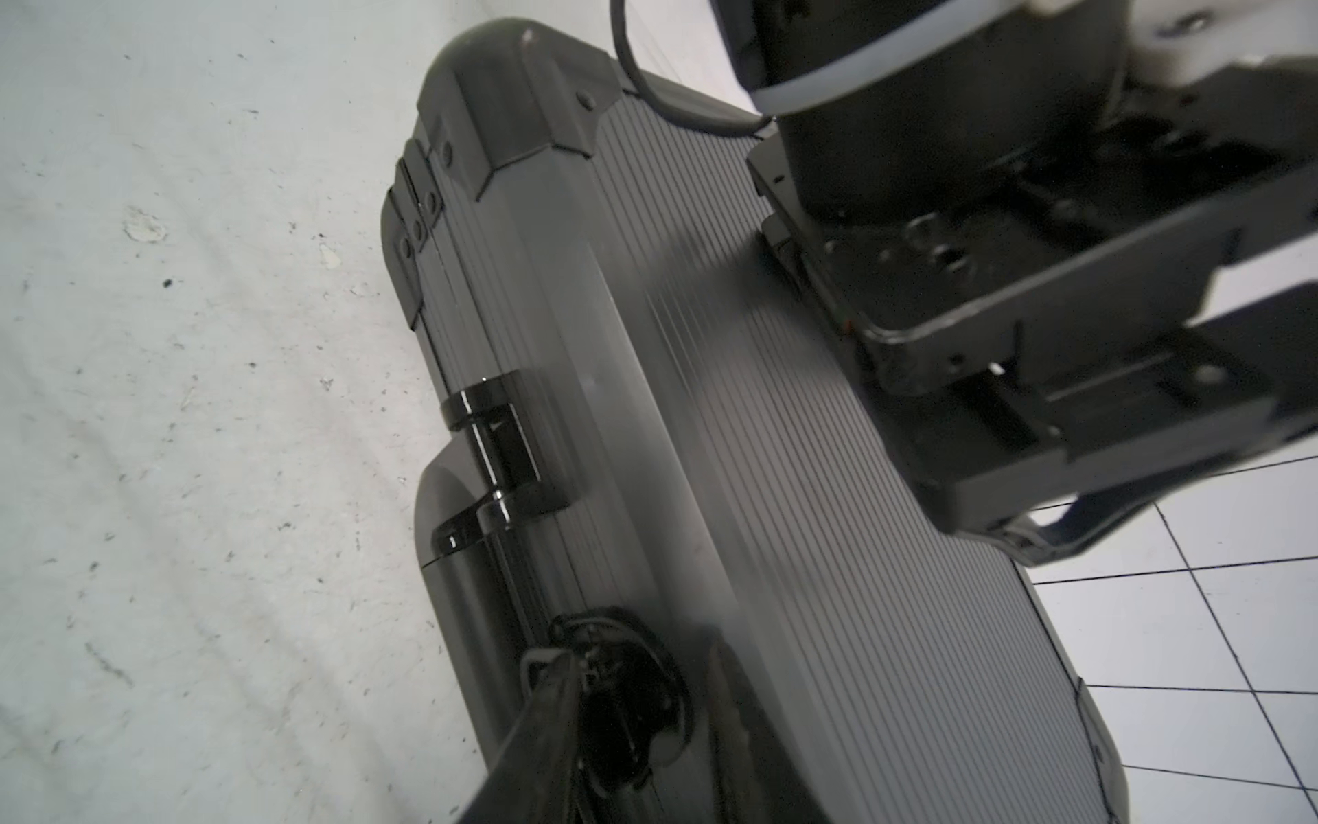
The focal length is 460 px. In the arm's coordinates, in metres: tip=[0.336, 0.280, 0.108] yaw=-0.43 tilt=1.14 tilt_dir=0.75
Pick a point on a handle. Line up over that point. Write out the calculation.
Handle: pixel (457, 570)
Spot straight below the gripper: (669, 678)
Offset right in the image ≈ -0.029 m
Offset up in the image ≈ 0.025 m
Image right, in the arm's axes = (cos(yaw), sin(yaw)) = (cos(-0.43), sin(-0.43)) = (0.909, -0.417)
Image up, in the arm's axes = (-sin(yaw), cos(yaw)) = (0.417, 0.909)
Move = offset right * image right + offset up * image up = -0.029 * (0.909, -0.417) + 0.025 * (0.417, 0.909) = (-0.016, 0.035) m
Target = tip + move = (0.336, 0.280) + (-0.016, 0.035) = (0.320, 0.315) m
Length of the move = sqrt((-0.016)^2 + 0.035^2) = 0.038 m
Already lined up (within 0.02 m)? 0.038 >= 0.02, so no
